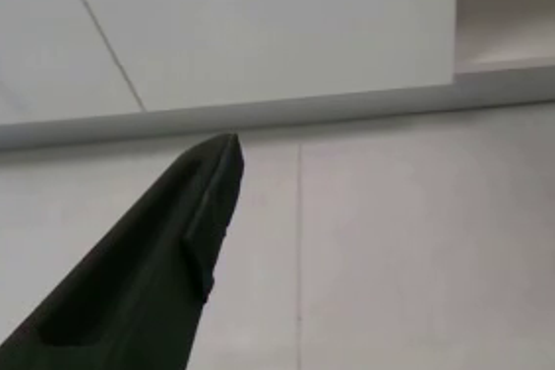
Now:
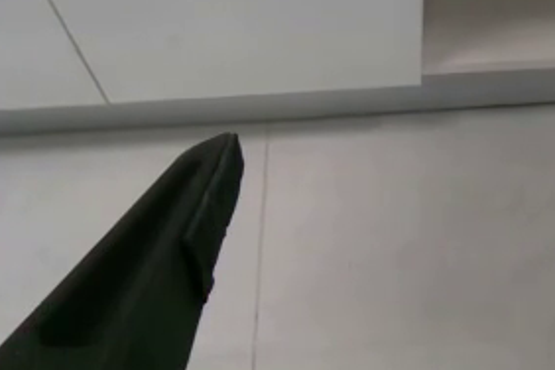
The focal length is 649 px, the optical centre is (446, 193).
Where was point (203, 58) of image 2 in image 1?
[239, 63]
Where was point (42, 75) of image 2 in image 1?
[82, 86]
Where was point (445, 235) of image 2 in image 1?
[481, 232]
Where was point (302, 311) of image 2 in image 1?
[343, 312]
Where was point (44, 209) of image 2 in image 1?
[84, 218]
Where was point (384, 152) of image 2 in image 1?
[416, 152]
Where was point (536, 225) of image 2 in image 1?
out of view
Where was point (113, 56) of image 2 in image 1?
[151, 64]
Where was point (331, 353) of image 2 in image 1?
[374, 352]
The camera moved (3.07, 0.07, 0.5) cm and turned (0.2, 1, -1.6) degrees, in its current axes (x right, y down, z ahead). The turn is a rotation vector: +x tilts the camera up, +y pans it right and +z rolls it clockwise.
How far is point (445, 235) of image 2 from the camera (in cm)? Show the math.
Same point in image 1: (481, 232)
Lens distortion: small
With the camera's turn undone = (481, 232) rotated by (-0.2, -1, 1.6) degrees = (469, 235)
Shift in x = 469 - 445 = 24 px
Pixels from centre = 469 - 446 = 23 px
Depth = (focal length × move right - pixels from centre × move ahead) / shift = (649 × 3.07 - 23 × 0.5) / 24 = (1992.43 - 11.5) / 24 = 1980.93 / 24 = 82.5 cm
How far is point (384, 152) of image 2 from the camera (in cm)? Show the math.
Same point in image 1: (416, 152)
Lens distortion: small
With the camera's turn undone = (416, 152) rotated by (-0.2, -1, 1.6) degrees = (406, 153)
Shift in x = 406 - 384 = 22 px
Pixels from centre = 406 - 446 = -40 px
Depth = (focal length × move right - pixels from centre × move ahead) / shift = (649 × 3.07 - (-40) × 0.5) / 22 = (1992.43 - (-20)) / 22 = 2012.43 / 22 = 91.5 cm
